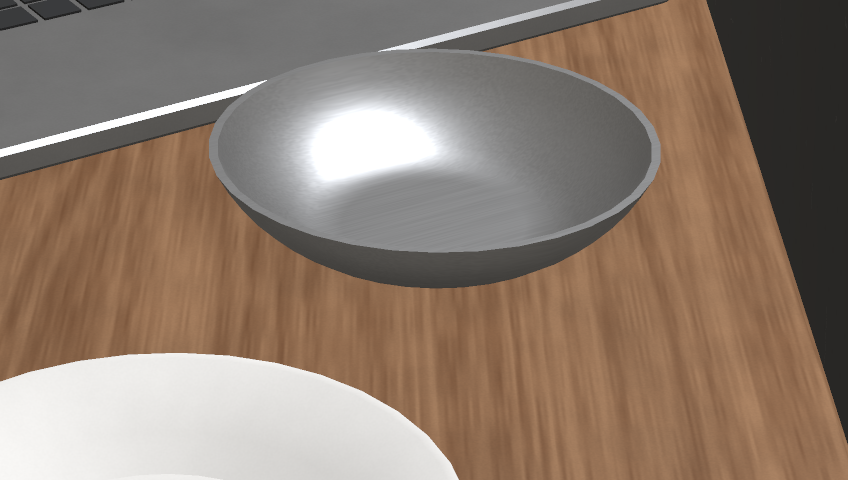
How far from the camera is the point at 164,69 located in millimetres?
880

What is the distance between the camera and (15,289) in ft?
2.489

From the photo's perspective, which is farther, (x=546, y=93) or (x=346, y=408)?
(x=546, y=93)

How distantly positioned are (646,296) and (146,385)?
17.6 cm

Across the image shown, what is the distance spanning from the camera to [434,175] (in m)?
0.824

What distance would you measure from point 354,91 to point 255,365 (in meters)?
0.183

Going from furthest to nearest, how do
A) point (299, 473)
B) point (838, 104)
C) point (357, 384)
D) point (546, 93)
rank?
1. point (838, 104)
2. point (546, 93)
3. point (357, 384)
4. point (299, 473)

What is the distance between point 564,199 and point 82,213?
0.167 m

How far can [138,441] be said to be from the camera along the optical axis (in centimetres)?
66.6

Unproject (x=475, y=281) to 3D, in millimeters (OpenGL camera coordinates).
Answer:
(16, -13, -734)

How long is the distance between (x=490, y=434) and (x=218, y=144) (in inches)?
6.03

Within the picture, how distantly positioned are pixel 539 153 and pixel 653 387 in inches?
5.43

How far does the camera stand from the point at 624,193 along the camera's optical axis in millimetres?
775

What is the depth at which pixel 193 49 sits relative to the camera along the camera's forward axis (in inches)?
35.29

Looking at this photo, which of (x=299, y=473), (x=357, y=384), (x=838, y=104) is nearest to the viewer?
(x=299, y=473)

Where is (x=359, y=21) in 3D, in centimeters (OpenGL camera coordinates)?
(-2.6, 8.7, -92.2)

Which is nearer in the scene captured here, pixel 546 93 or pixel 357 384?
pixel 357 384

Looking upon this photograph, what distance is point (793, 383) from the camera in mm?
714

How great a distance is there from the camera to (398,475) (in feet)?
2.096

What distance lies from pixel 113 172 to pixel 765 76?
457 millimetres

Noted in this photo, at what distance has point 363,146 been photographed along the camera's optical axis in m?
0.829

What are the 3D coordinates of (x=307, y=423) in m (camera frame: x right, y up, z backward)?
(-0.033, -0.052, -0.663)
